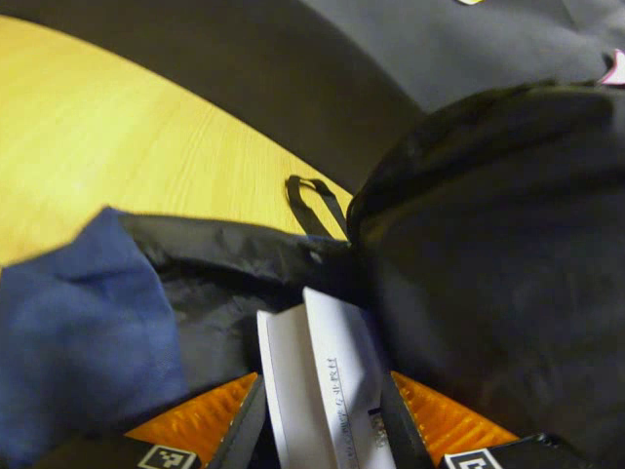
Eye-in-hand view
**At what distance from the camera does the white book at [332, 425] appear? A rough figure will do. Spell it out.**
four inches

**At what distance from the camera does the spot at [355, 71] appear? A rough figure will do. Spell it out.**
thirteen inches

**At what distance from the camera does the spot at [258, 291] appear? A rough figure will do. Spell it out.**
seven inches

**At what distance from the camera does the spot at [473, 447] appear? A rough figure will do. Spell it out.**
three inches

